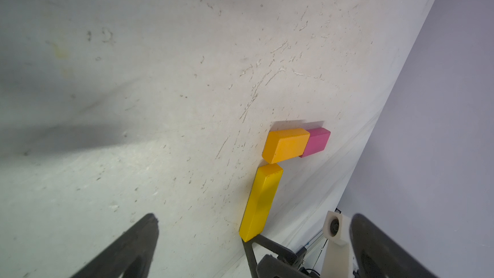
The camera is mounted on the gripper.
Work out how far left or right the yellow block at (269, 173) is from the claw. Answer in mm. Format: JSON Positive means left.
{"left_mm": -14}
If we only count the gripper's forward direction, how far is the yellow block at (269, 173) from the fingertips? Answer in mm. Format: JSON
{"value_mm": 97}
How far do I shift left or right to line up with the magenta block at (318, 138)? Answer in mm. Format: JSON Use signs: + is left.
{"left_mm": -83}
